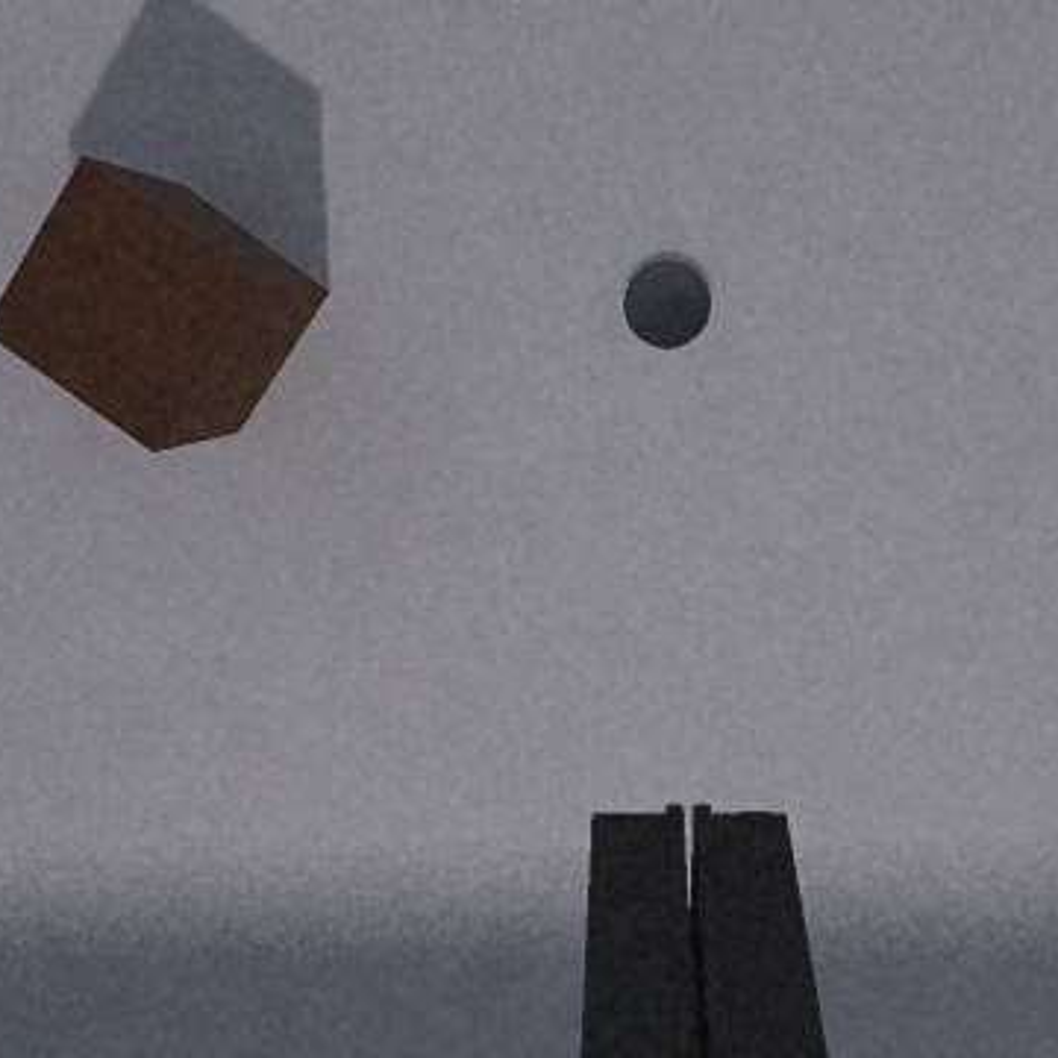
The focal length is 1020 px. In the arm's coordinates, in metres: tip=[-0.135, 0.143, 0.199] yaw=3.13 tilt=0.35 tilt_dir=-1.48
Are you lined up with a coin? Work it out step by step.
Coin: pixel (668, 304)
Where the gripper would land: (679, 519)
Offset right in the picture ≈ -0.003 m
Offset up in the picture ≈ 0.051 m
Picture right, in the arm's axes = (cos(yaw), sin(yaw)) = (cos(3.13), sin(3.13)) = (-1.000, 0.012)
Picture up, in the arm's axes = (-sin(yaw), cos(yaw)) = (-0.012, -1.000)
Move = offset right · picture right + offset up · picture up = -0.003 · (-1.000, 0.012) + 0.051 · (-0.012, -1.000) = (0.002, -0.051) m
New position = tip + move = (-0.135, 0.143) + (0.002, -0.051) = (-0.133, 0.092) m
Length of the move = √(0.002² + (-0.051)²) = 0.051 m
Lined up (within 0.02 m)? 0.051 ≥ 0.02, so no
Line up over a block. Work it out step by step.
Block: pixel (154, 307)
Where the gripper would land: (679, 519)
Offset right in the picture ≈ -0.105 m
Offset up in the picture ≈ 0.051 m
Picture right, in the arm's axes = (cos(yaw), sin(yaw)) = (cos(3.13), sin(3.13)) = (-1.000, 0.012)
Picture up, in the arm's axes = (-sin(yaw), cos(yaw)) = (-0.012, -1.000)
Move = offset right · picture right + offset up · picture up = -0.105 · (-1.000, 0.012) + 0.051 · (-0.012, -1.000) = (0.104, -0.052) m
New position = tip + move = (-0.135, 0.143) + (0.104, -0.052) = (-0.031, 0.091) m
Length of the move = √(0.104² + (-0.052)²) = 0.116 m
Lined up to begin with (within 0.02 m)? 0.116 ≥ 0.02, so no
